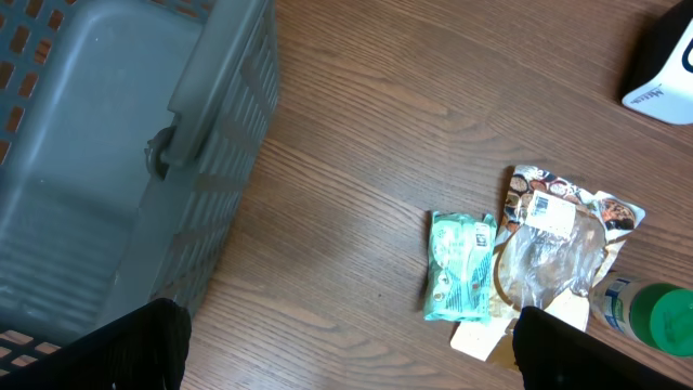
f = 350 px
Relative to the end effector, the grey basket @ 97,163 falls on the left.
In camera coordinates, the grey basket @ 97,163 has a depth of 37.4 centimeters.
